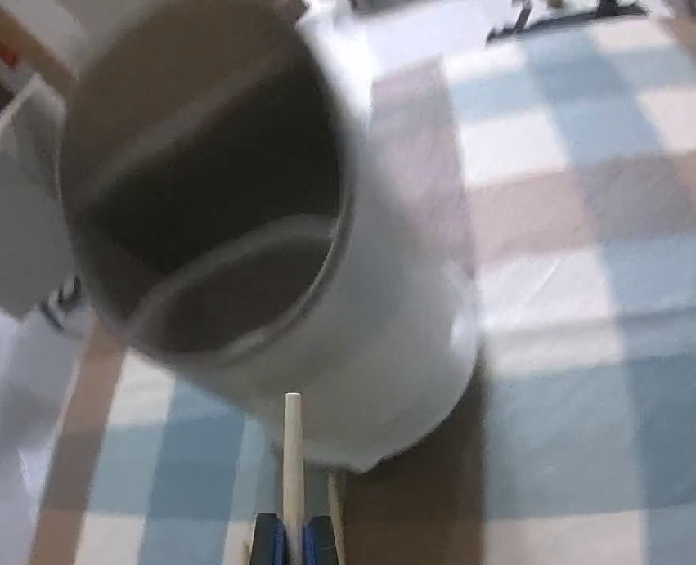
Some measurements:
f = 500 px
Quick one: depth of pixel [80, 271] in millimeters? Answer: About 164 millimeters.
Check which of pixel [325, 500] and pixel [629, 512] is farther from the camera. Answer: Pixel [325, 500].
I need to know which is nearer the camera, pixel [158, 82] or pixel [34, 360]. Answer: Pixel [158, 82].
